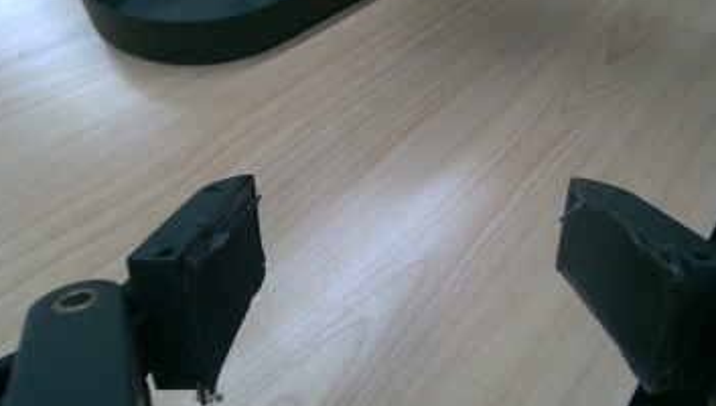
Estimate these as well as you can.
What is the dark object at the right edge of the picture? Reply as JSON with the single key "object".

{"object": "gripper finger"}

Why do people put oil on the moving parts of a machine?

Oil reduces friction and wear so the parts move smoothly.

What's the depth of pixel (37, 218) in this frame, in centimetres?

20.8 centimetres.

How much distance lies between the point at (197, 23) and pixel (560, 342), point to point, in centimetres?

24.9 centimetres.

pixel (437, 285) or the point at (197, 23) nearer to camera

Pixel (437, 285).

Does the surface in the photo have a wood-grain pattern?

Yes, the surface shows a light wood-grain pattern.

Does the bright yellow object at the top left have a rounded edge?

It does have a rounded edge, but it is black rather than bright yellow.

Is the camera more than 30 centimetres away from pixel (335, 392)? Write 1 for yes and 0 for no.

0

